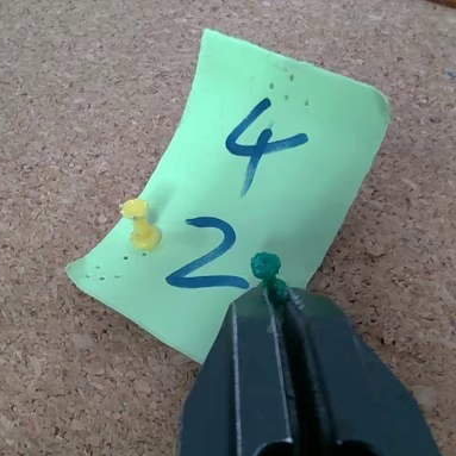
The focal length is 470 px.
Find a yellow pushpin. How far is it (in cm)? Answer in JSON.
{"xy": [145, 237], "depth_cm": 11.6}
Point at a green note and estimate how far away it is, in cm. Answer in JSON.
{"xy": [264, 166], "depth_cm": 12.1}
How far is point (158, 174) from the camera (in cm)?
12.9
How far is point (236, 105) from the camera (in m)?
0.123
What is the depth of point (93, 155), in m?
0.137
